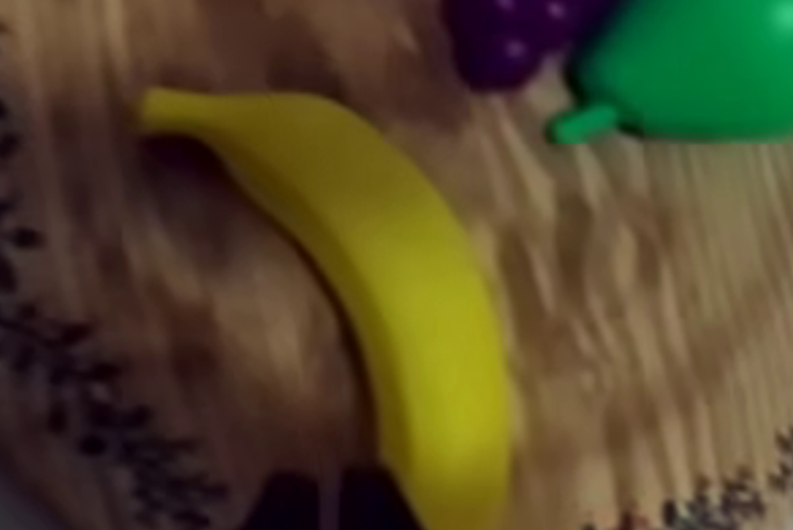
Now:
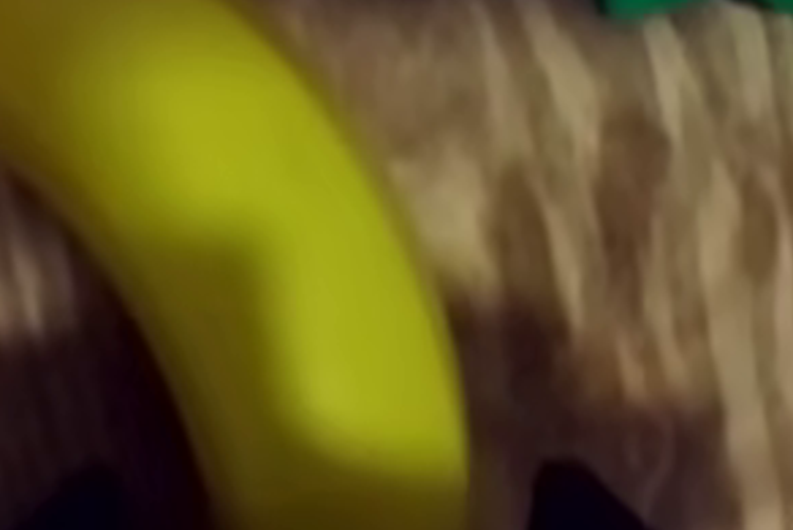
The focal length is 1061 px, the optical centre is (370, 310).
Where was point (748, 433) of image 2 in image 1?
[654, 371]
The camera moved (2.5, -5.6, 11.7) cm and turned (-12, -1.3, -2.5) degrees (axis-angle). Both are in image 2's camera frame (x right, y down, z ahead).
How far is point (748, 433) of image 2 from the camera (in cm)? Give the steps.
Match in image 1: (654, 371)
Lens distortion: too large to triangulate
Depth by eye ≈ 15.6 cm
